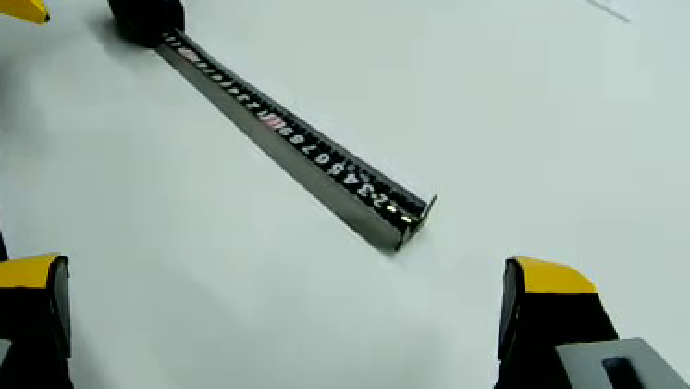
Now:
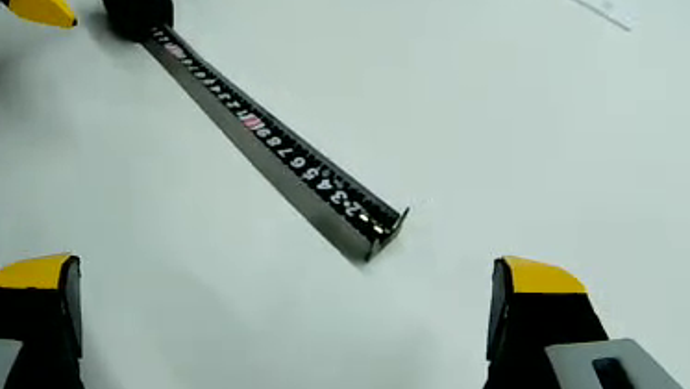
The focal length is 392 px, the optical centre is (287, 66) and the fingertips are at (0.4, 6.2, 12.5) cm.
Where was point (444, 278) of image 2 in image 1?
[449, 276]
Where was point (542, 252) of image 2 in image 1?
[552, 252]
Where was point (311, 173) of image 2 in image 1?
[337, 168]
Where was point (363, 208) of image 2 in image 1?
[390, 199]
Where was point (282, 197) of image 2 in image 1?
[307, 192]
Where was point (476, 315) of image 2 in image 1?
[486, 315]
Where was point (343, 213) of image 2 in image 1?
[371, 205]
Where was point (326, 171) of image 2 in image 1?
[351, 166]
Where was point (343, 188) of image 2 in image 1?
[369, 181]
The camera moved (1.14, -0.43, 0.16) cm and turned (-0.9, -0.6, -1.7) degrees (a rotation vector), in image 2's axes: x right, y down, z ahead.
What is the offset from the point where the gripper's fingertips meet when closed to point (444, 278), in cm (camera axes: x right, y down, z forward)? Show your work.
In image 1: (449, 276)
Lens distortion: too large to triangulate
Depth by eye ≈ 14.8 cm
Right of the camera ≈ 7.1 cm
Down from the camera ≈ 9.6 cm
From the fingertips = (right, down, depth) − fingertips = (7.1, 9.6, 14.8) − (0.4, 6.2, 12.5) = (6.7, 3.4, 2.3) cm
Is that point where the fingertips would close? no
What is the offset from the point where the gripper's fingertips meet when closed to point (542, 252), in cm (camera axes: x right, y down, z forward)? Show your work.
In image 1: (552, 252)
Lens distortion: too large to triangulate
Depth by eye ≈ 14.9 cm
Right of the camera ≈ 12.8 cm
Down from the camera ≈ 9.3 cm
From the fingertips = (right, down, depth) − fingertips = (12.8, 9.3, 14.9) − (0.4, 6.2, 12.5) = (12.4, 3.1, 2.4) cm
Is that point where the fingertips would close? no
